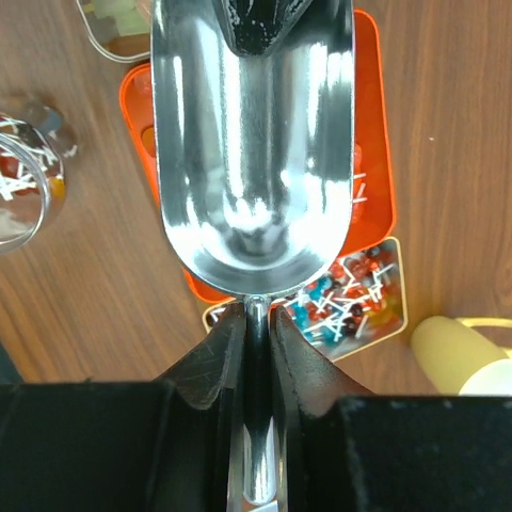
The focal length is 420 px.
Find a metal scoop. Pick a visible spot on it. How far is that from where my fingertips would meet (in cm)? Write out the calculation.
Where the fingertips would meet: pixel (258, 313), depth ≈ 14.9 cm
Metal scoop: pixel (255, 130), depth ≈ 12.6 cm
Ahead = object depth − fingertip depth = 12.6 − 14.9 = -2.3 cm
Right of the fingertips ≈ -0.1 cm
Down from the fingertips ≈ -5.8 cm
Total distance = √(ahead² + right² + down²) = √((-2.3)² + (-0.1)² + (-5.8)²) = 6.2 cm
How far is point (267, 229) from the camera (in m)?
0.132
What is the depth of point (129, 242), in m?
0.363
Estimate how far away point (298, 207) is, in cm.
13.1
